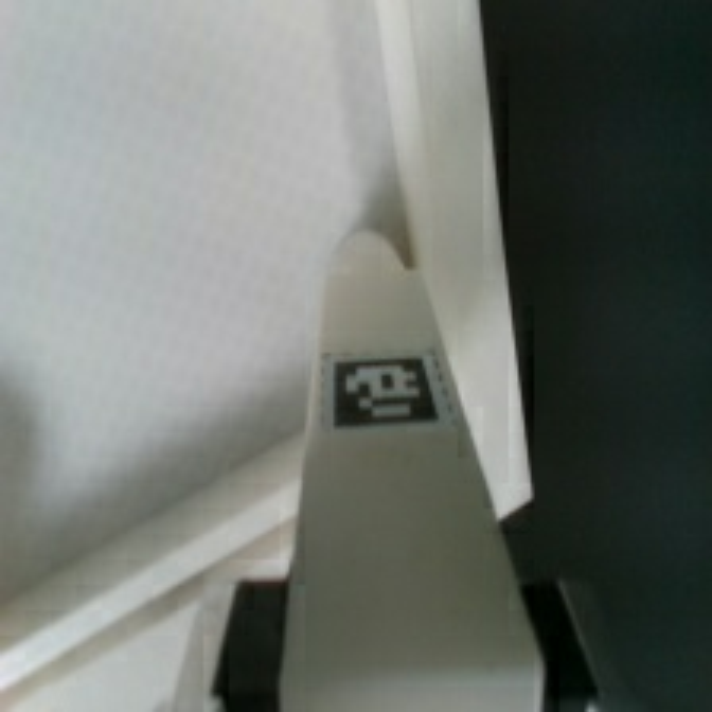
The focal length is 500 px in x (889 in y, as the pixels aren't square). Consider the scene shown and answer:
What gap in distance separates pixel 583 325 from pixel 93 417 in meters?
0.19

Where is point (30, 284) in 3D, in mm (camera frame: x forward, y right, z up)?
(180, -118, 13)

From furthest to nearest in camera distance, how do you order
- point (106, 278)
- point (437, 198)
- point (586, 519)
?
1. point (586, 519)
2. point (106, 278)
3. point (437, 198)

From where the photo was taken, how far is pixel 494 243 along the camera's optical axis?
6.46 inches

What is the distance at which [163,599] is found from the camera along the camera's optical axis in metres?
0.17

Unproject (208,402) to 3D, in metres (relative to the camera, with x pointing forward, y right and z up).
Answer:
(0.192, -0.058, -0.011)

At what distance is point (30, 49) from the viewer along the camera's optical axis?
16.7 centimetres

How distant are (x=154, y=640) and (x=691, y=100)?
227 millimetres

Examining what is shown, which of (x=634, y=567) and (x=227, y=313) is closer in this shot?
(x=227, y=313)

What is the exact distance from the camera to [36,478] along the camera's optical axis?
0.627 feet

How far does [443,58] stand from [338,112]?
4.2 cm

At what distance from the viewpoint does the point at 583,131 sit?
0.19 metres

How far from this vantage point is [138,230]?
180 millimetres

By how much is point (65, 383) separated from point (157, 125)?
0.213 feet

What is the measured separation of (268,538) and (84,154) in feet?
0.32

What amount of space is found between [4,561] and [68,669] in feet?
0.15

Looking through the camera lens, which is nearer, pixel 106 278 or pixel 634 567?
pixel 106 278

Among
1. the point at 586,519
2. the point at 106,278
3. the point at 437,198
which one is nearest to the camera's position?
the point at 437,198

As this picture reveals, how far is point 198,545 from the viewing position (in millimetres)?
173

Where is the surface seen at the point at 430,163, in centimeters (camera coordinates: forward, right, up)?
(15.9, 2.2, 3.3)

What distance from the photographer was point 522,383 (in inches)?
7.98

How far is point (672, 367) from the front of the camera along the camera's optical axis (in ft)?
0.68
